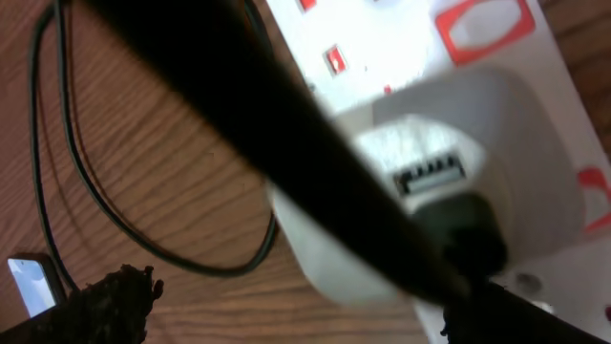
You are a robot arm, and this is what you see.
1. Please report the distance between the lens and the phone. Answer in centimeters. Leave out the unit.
28.7
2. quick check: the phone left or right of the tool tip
left
